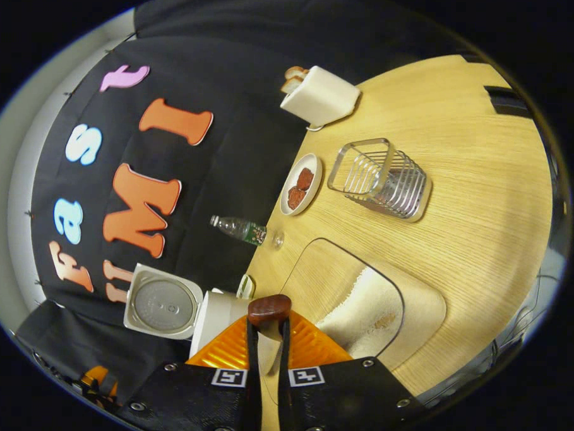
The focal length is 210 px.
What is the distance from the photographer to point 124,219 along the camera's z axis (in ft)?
2.06

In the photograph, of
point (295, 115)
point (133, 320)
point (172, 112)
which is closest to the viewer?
point (133, 320)

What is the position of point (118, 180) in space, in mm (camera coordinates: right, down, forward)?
(-666, -173, 590)

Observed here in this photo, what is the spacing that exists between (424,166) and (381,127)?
0.542 feet

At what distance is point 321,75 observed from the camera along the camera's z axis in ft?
1.24

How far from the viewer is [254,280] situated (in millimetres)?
719

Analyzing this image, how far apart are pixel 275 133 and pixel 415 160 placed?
2.013 feet

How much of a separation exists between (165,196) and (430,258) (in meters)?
0.81

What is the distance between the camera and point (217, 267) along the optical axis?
0.81 meters

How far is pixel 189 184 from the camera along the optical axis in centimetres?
70.0

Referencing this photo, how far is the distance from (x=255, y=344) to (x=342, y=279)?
257 millimetres

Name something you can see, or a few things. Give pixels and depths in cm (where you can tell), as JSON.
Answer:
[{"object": "clear rice tray", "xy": [365, 301]}, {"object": "toaster", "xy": [319, 95], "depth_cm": 40.5}, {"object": "wire chopstick holder", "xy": [381, 177]}, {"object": "wooden spoon", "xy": [269, 307], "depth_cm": 11.3}]

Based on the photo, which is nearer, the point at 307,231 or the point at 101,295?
the point at 307,231

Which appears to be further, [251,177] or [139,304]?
[251,177]

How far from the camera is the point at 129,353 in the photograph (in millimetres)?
564

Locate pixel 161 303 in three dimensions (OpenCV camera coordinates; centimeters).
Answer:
(-35.1, 28.3, 44.0)

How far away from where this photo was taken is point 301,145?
78.0 centimetres

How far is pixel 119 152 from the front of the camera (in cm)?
56.8
